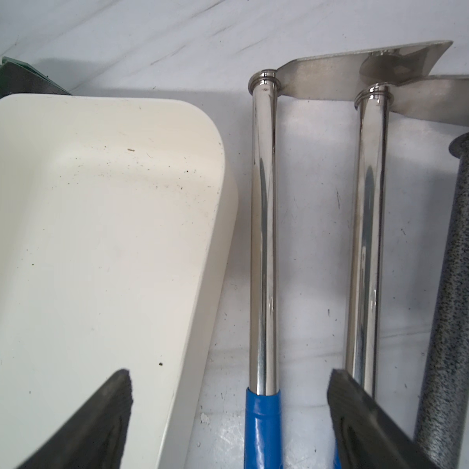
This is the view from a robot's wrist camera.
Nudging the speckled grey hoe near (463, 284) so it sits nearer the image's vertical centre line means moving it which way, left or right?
left
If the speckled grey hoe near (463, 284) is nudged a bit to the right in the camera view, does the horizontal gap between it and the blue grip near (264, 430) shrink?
no
